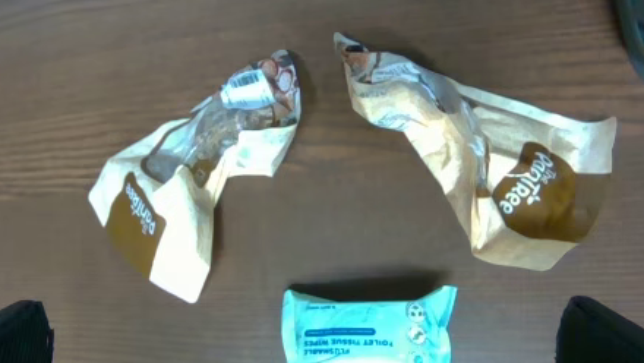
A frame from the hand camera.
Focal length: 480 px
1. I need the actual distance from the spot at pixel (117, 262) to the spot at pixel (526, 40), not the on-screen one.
393 mm
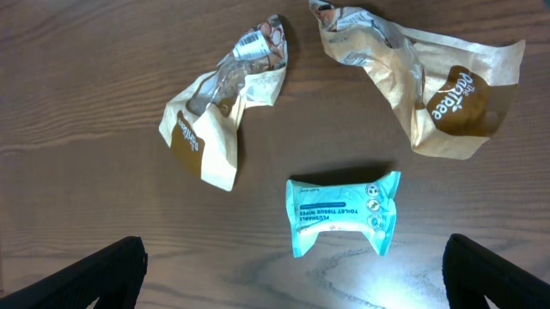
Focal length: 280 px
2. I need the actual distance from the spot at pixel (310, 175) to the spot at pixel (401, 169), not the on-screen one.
102 mm
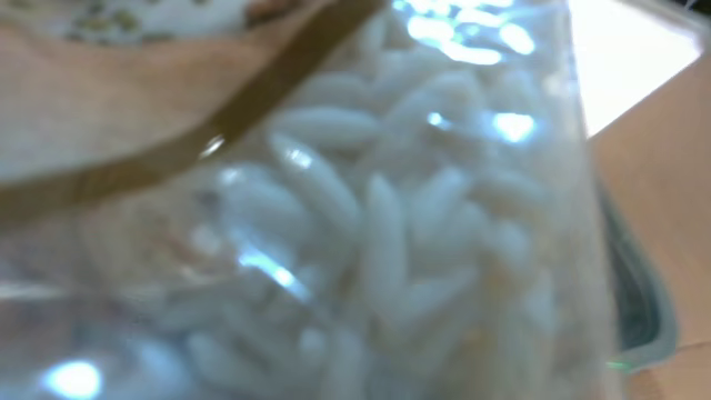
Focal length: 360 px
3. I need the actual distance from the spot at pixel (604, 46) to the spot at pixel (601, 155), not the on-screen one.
286 mm
